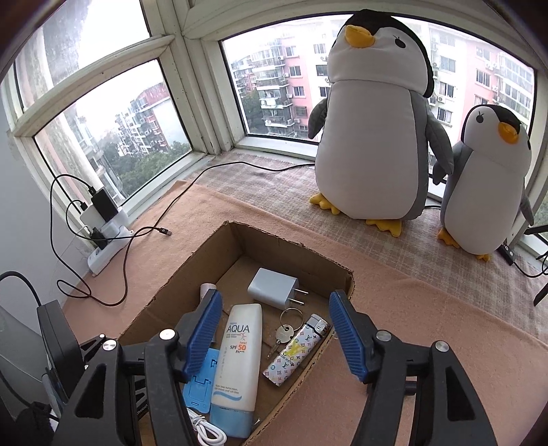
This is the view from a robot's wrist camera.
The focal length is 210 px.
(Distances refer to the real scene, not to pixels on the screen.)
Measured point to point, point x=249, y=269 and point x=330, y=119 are 8.8in apart.
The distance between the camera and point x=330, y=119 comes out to 9.4in.
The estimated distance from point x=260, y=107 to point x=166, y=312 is 18.6in.
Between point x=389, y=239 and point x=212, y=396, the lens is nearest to point x=212, y=396.
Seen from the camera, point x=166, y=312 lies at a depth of 8.5in.
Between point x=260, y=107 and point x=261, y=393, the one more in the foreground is point x=261, y=393.
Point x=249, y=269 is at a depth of 10.7in.
